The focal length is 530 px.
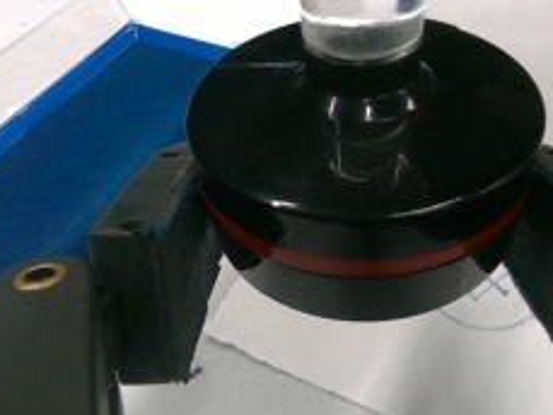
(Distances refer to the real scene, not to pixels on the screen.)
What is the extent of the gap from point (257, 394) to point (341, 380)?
0.95 inches

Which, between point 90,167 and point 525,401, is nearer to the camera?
point 525,401

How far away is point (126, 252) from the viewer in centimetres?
7.6

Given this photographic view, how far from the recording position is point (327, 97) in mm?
85

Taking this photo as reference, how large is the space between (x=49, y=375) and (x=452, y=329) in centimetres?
11.9

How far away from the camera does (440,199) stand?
72 millimetres

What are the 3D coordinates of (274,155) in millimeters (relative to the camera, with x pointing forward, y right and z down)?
(82, 0, -8)

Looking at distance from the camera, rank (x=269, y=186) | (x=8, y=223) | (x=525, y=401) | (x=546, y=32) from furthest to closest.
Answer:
(x=546, y=32)
(x=8, y=223)
(x=525, y=401)
(x=269, y=186)

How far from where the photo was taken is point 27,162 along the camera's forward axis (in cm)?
20.5

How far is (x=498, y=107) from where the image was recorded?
8.3 cm

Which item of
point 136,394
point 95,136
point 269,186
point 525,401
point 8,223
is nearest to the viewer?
point 269,186

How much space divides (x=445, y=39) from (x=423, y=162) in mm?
33

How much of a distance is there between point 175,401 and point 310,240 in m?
0.096

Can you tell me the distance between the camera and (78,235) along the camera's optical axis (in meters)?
0.178

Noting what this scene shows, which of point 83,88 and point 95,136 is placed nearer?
point 95,136

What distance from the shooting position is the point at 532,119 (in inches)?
3.18

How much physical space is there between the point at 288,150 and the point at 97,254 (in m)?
0.032

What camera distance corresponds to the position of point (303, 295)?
8.5 centimetres

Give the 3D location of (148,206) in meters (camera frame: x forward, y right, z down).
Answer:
(0.083, -0.019, 0.000)

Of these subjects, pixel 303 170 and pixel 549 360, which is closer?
pixel 303 170

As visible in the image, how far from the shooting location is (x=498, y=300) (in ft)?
0.499

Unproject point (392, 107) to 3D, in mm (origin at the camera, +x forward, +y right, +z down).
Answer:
(84, 19, -16)
